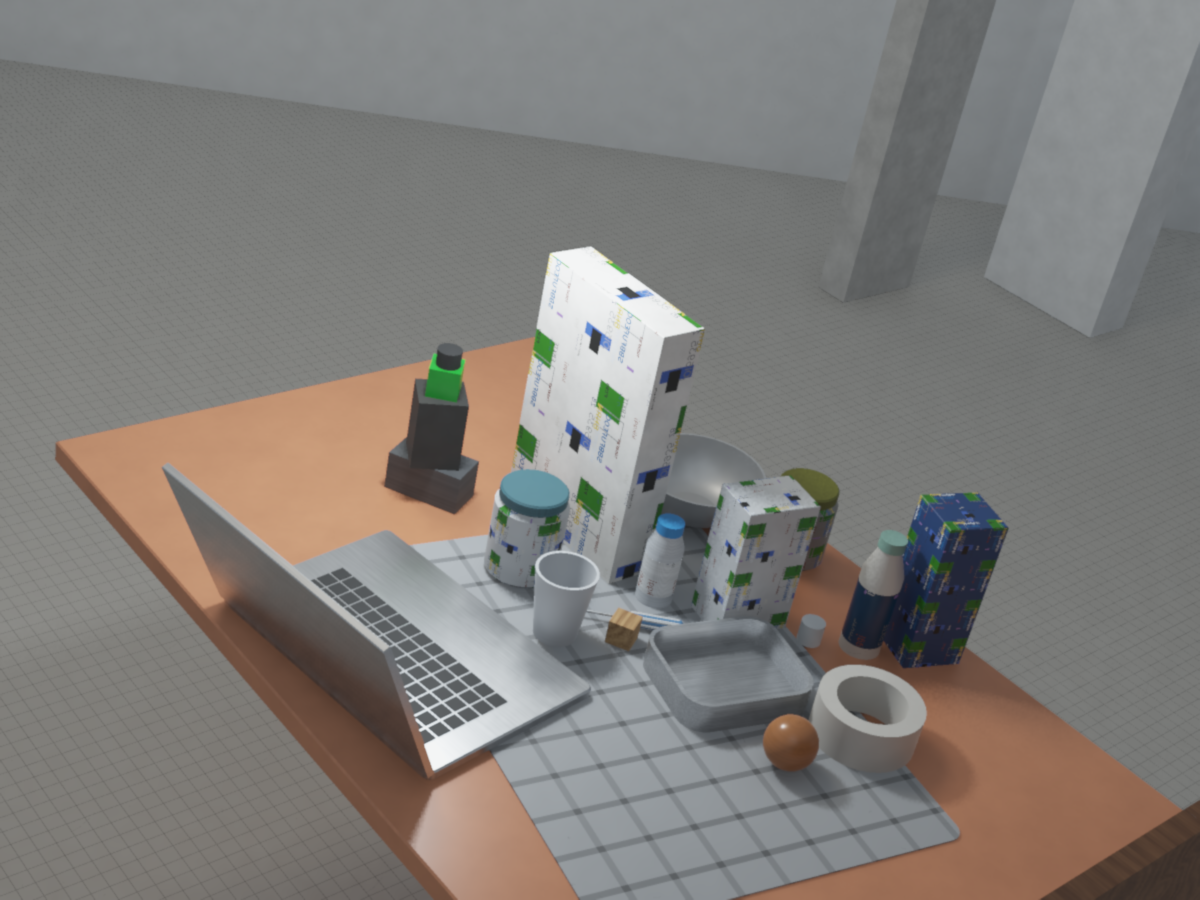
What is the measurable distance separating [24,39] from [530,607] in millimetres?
3456

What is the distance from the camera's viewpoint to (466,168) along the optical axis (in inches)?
182.76

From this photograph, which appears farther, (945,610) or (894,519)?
(894,519)

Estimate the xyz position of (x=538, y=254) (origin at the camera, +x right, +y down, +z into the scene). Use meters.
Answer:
(-0.154, -0.489, 4.258)

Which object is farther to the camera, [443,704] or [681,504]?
[681,504]

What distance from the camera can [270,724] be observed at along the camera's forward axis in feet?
8.646

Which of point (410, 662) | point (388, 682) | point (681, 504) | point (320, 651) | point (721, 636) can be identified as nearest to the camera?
point (388, 682)

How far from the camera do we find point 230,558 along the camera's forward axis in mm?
1637

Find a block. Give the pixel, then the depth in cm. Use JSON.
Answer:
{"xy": [444, 382], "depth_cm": 192.3}

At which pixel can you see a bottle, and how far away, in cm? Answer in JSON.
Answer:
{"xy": [874, 598], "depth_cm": 184.9}

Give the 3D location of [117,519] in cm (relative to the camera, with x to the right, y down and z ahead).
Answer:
(-53.2, 7.7, 188.0)

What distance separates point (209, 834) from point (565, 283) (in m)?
1.048

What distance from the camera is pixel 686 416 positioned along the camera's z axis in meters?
3.693

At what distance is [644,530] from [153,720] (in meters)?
1.052

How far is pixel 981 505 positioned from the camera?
6.064ft

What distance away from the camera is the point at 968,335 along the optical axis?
430.7 cm

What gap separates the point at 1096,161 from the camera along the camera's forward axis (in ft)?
14.083

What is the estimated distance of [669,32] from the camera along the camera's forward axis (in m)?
4.797

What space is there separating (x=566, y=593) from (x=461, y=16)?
10.774 feet
